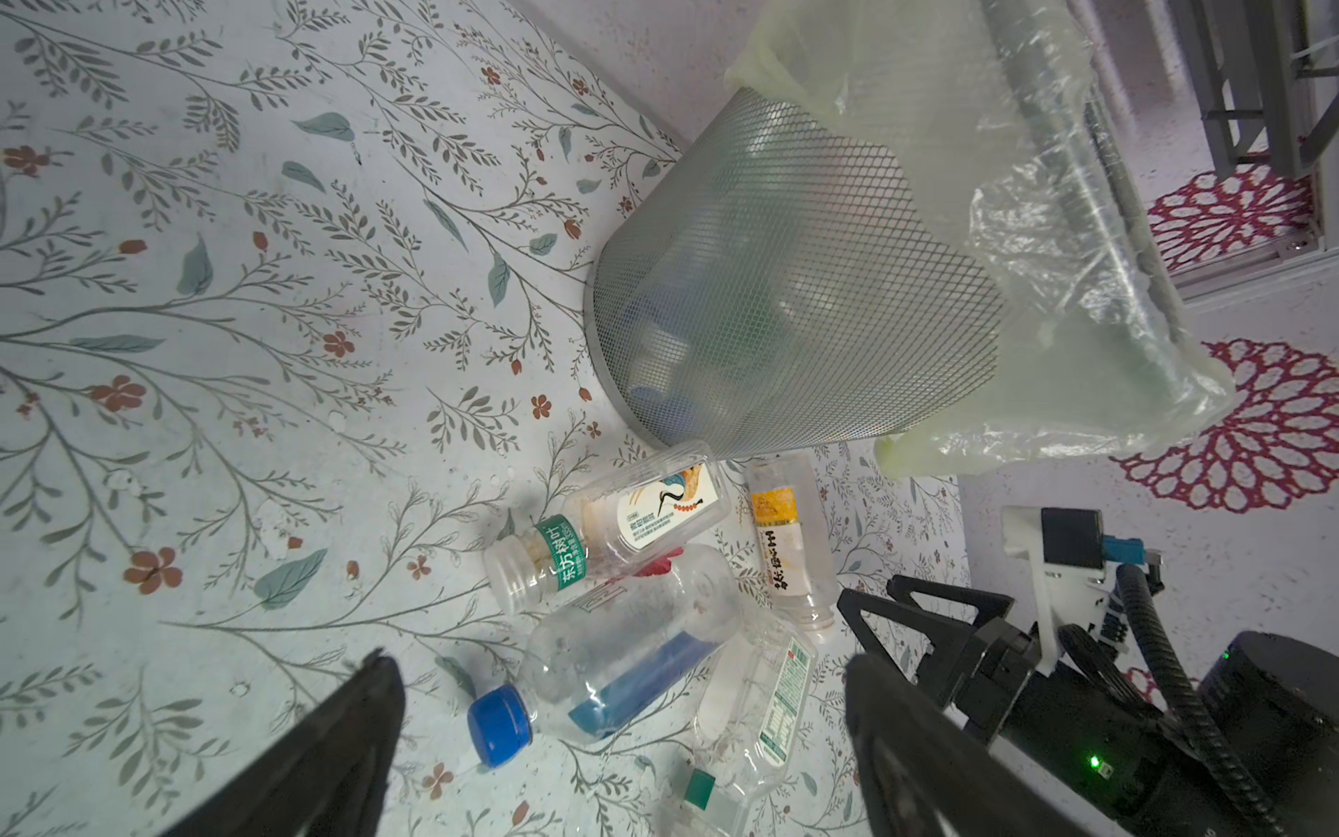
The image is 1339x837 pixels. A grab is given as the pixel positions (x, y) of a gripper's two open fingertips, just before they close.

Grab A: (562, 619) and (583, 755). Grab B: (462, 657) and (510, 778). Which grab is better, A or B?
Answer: B

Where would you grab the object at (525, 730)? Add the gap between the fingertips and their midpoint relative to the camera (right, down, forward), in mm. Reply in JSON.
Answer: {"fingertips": [[473, 644], [503, 792]], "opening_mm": 74, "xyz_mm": [-77, 153, 254]}

